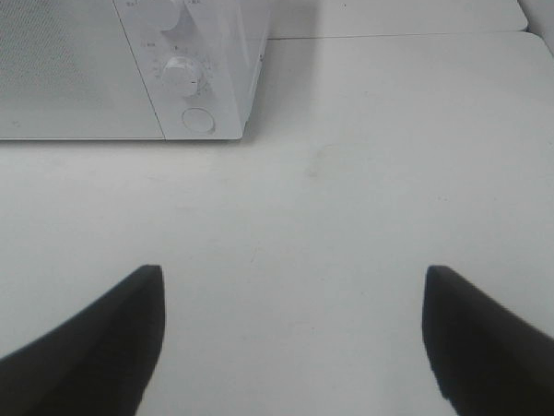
Determine the lateral and vertical displacement of the end effector required to align it with the dial at (181,75) in the tool frame. Report lengths in meters. Round it. left: 0.10, then up: 0.00
How far away from the viewer does the dial at (181,75) sit? Report lengths in meters. Round it. Number only. 0.45
Tell the distance of the fingers tips to the round button at (197,120). Report lengths in meters. Round it. Number only. 0.42
